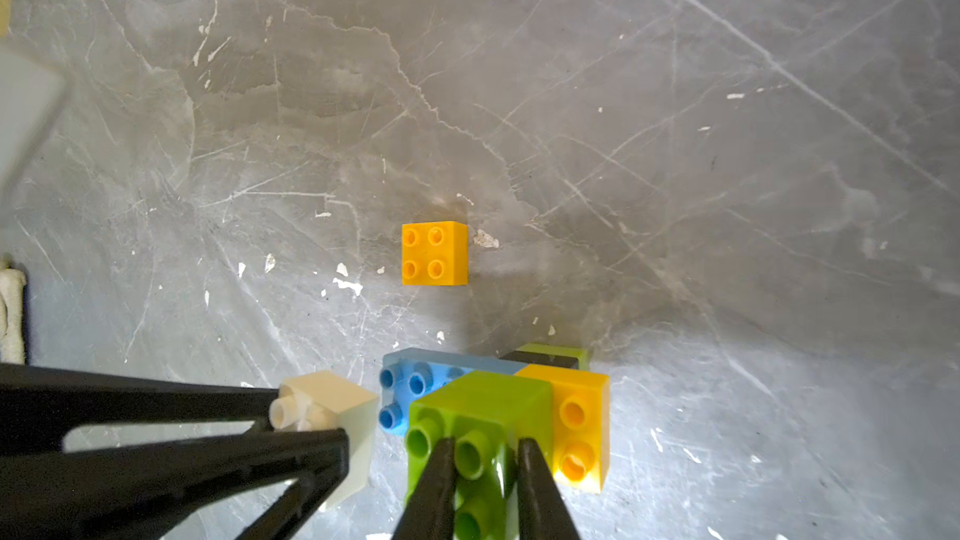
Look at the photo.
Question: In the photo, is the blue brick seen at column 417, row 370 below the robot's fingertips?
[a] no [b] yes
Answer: a

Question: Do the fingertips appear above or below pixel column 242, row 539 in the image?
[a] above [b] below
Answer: a

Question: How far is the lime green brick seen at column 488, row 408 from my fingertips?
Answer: 1.4 centimeters.

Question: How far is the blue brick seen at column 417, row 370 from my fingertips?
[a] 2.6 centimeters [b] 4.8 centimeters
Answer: b

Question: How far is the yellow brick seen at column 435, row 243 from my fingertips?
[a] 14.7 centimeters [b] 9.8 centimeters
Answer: b

